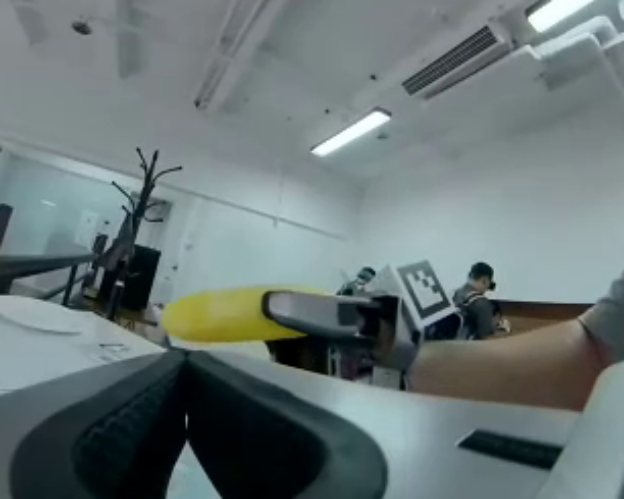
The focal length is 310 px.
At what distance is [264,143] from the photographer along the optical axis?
14.454 feet

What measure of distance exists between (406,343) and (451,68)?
2402mm

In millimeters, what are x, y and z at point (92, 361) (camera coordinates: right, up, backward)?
(-236, -142, -287)

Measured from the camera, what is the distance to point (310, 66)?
305.9cm

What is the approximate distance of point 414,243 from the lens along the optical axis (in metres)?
4.15

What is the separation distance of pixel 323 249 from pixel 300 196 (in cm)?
86.6

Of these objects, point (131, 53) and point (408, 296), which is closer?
point (408, 296)

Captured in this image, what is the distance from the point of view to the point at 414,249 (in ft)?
13.55

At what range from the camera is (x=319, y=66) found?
3047 millimetres

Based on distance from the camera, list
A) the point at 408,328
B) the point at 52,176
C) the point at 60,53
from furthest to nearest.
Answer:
the point at 52,176
the point at 60,53
the point at 408,328

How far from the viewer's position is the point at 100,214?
13.406 feet

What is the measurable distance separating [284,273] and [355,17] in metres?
3.31

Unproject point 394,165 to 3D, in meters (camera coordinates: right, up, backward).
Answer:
(1.222, 1.157, -4.596)

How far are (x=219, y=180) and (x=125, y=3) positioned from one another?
255.0 centimetres

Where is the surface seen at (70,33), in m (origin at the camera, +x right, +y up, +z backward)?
(-2.800, 2.773, -2.443)

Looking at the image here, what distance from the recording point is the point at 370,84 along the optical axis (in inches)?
127.01

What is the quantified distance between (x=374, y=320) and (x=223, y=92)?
12.624 feet

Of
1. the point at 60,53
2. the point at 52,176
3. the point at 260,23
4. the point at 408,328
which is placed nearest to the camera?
the point at 408,328

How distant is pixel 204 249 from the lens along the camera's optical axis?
407.4cm

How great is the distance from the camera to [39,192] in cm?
355.1

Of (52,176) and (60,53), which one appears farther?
(52,176)

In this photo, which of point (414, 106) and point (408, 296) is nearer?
point (408, 296)

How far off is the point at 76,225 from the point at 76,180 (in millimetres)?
778
